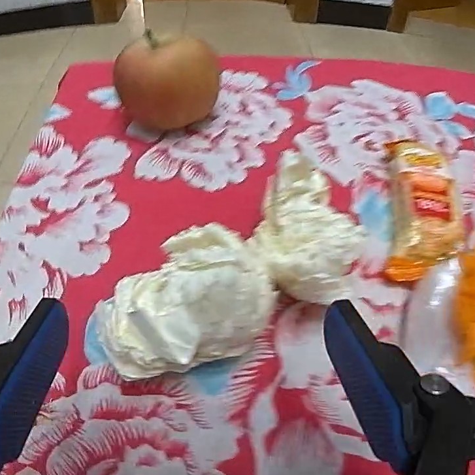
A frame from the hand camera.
Operator: What's the minimum gripper opening that fits around the apple at (x=166, y=82)?
Options: 108 mm | 68 mm
Robot: 68 mm
Operator: how wide the crumpled cream paper at (x=189, y=318) is?
Options: 126 mm | 35 mm | 67 mm
Robot: 67 mm
Operator: How far apart are the crumpled cream paper at (x=189, y=318) and the snack wrapper at (x=425, y=210) in real space, point to point?
Options: 42 mm | 63 mm | 95 mm | 142 mm
Robot: 142 mm
